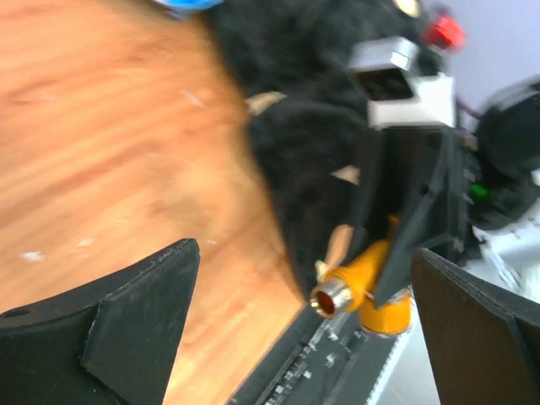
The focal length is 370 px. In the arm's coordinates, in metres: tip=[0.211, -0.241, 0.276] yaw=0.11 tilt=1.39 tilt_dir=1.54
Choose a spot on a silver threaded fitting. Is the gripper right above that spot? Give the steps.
Silver threaded fitting: at (332, 299)
Going straight down, the gripper lands at: (140, 327)
Error right in the picture: about 0.055 m
Error up in the picture: about -0.003 m
Picture right, in the arm's axes = (cos(yaw), sin(yaw)) = (cos(0.11), sin(0.11)) = (0.994, 0.110)
Picture up, in the arm's axes = (-sin(yaw), cos(yaw)) = (-0.110, 0.994)
Move = error right * picture right + error up * picture up = 0.055 * (0.994, 0.110) + (-0.003) * (-0.110, 0.994) = (0.055, 0.003) m
Target = tip + move = (0.211, -0.241) + (0.055, 0.003) = (0.266, -0.238) m
Length of the move = sqrt(0.055^2 + 0.003^2) = 0.055 m
Lined up (within 0.02 m)? 0.055 >= 0.02, so no
